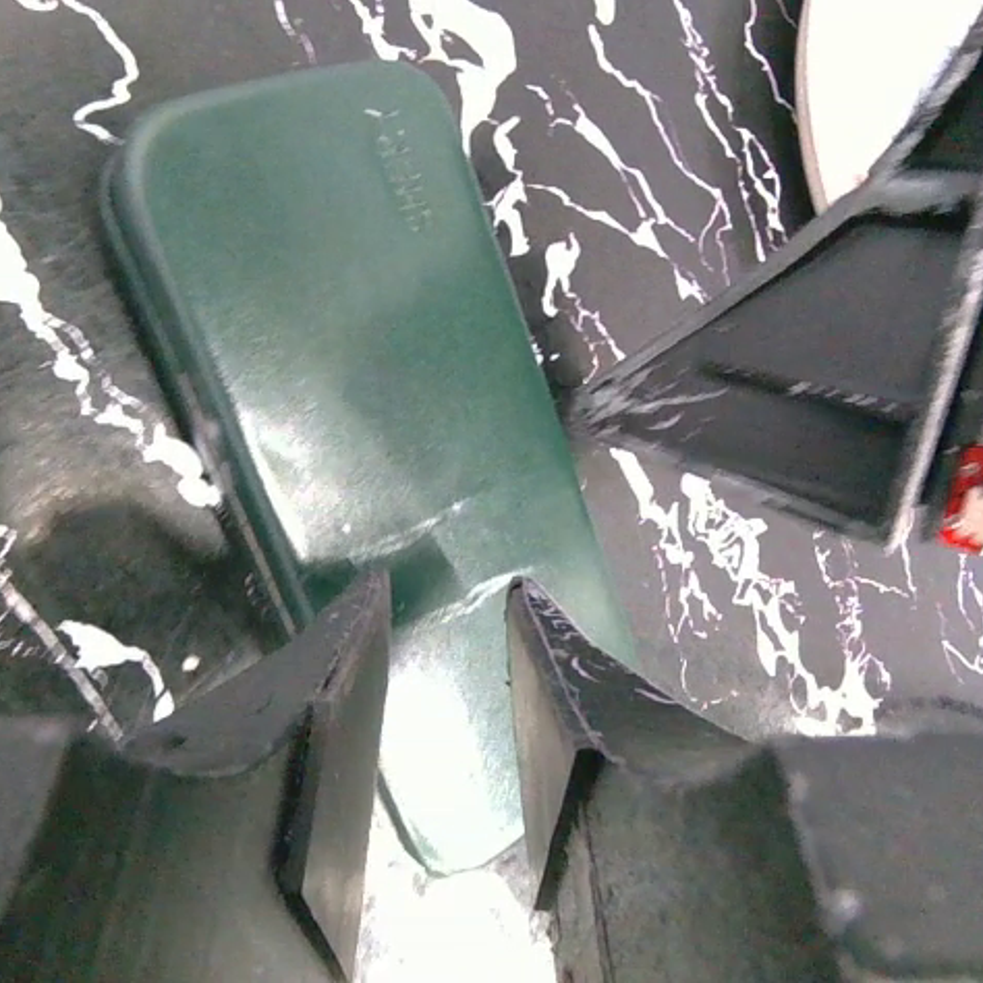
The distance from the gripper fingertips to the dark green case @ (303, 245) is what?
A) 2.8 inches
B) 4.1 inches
A
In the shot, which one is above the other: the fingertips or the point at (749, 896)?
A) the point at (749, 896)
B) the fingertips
B
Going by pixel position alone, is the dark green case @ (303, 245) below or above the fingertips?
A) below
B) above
B
